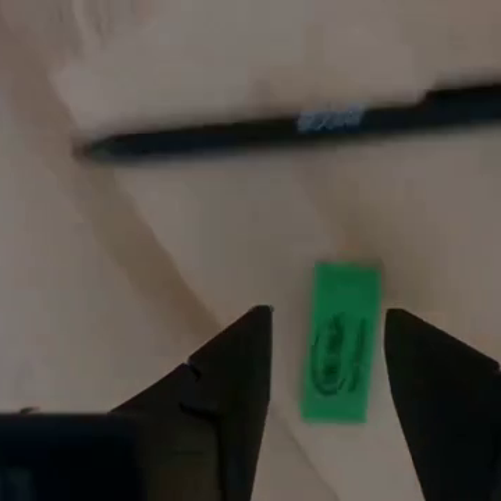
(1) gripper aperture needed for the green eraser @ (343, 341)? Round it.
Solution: 0.02 m
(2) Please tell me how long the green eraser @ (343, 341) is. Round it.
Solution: 0.05 m
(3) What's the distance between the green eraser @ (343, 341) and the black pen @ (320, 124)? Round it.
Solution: 0.07 m
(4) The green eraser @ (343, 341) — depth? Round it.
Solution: 0.14 m
